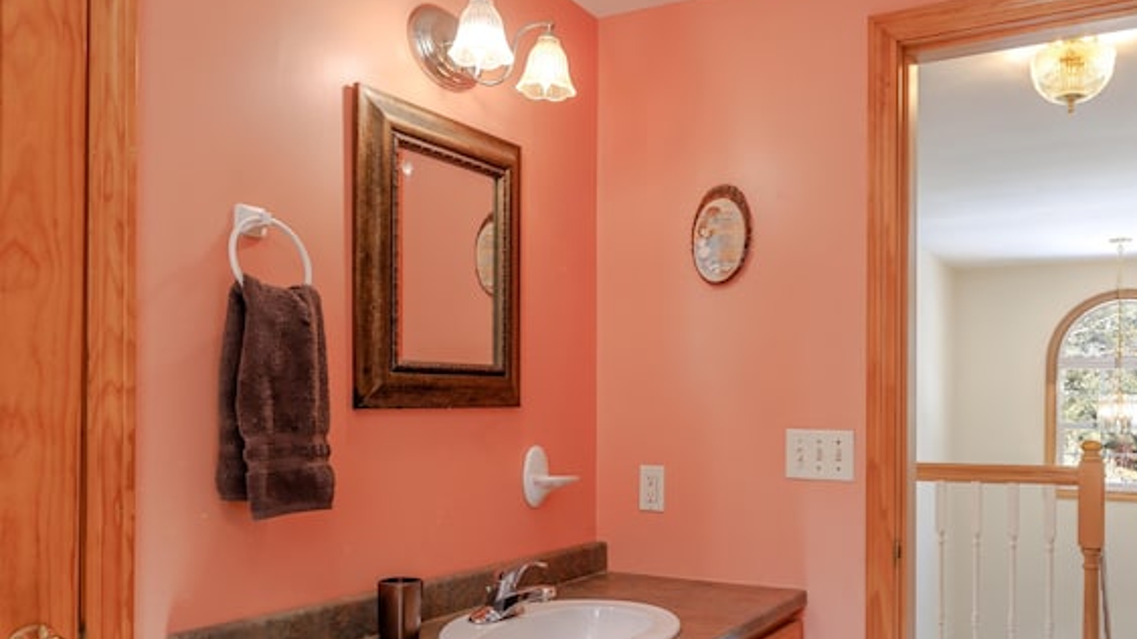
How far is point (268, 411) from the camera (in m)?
1.35
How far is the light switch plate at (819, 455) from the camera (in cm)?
200.6
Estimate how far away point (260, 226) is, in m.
1.40
